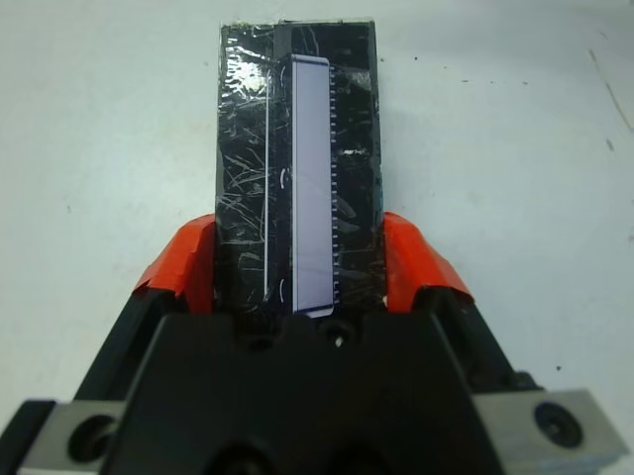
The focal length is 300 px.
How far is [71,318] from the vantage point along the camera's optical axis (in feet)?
0.450

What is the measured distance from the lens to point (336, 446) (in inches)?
1.61

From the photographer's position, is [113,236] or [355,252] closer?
[355,252]

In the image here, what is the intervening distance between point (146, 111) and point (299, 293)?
152 mm

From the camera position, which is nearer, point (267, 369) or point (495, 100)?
point (267, 369)

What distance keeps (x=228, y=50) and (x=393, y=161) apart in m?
0.096

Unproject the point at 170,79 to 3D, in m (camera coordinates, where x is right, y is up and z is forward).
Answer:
(-0.079, 0.105, 0.185)

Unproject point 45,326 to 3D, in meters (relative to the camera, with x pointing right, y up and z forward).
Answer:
(-0.117, -0.036, 0.136)

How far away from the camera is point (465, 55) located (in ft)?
0.614

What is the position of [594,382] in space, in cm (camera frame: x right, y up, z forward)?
(12.8, -5.8, 12.4)

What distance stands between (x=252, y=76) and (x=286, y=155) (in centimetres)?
3.8

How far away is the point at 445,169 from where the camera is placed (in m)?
0.160

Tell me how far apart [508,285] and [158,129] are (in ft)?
0.663

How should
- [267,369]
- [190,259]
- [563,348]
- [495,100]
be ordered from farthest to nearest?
1. [495,100]
2. [563,348]
3. [190,259]
4. [267,369]

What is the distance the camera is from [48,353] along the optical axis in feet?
0.434

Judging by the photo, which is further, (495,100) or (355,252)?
(495,100)

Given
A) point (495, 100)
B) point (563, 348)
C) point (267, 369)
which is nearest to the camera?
point (267, 369)

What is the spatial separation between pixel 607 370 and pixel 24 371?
0.846 feet

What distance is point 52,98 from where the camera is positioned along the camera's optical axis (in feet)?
0.597

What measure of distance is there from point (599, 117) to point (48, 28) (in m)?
0.368

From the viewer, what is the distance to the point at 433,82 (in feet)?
0.591

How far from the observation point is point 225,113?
0.120 meters

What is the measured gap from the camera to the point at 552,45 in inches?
7.49
